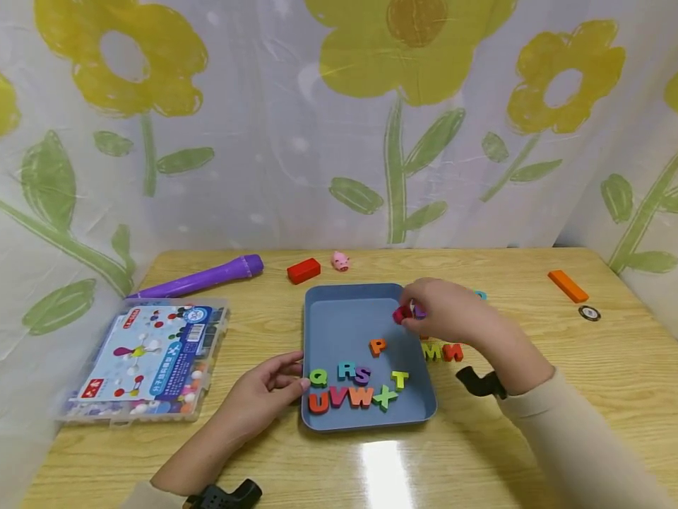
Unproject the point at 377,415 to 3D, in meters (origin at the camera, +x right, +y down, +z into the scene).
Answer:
(0.055, 0.257, 0.490)

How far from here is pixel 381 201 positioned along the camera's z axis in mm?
661

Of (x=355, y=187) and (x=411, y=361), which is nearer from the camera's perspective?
(x=411, y=361)

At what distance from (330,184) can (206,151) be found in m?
0.205

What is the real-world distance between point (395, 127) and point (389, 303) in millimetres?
347

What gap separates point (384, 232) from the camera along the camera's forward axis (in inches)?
28.82

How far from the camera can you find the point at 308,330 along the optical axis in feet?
1.999

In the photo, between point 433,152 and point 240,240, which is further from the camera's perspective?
point 240,240

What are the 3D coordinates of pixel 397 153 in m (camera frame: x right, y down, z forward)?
(0.099, -0.190, 0.576)

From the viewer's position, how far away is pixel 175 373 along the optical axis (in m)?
0.507

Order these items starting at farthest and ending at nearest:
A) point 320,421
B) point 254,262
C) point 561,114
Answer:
point 254,262, point 561,114, point 320,421

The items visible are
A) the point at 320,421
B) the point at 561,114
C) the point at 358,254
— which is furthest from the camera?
the point at 358,254

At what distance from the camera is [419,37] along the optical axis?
17.31 inches

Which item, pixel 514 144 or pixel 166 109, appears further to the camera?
pixel 514 144

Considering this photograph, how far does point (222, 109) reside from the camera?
1.700 feet

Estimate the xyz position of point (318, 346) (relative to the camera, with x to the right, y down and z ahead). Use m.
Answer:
(-0.033, 0.172, 0.583)

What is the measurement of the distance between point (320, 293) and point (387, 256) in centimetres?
18.5

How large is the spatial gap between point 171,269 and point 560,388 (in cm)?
70.1

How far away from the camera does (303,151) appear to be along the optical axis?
56.6cm

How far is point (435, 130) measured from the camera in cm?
56.0

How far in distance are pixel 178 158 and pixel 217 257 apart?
252mm

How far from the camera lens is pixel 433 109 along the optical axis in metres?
0.534

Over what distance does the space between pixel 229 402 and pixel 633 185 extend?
0.865 m
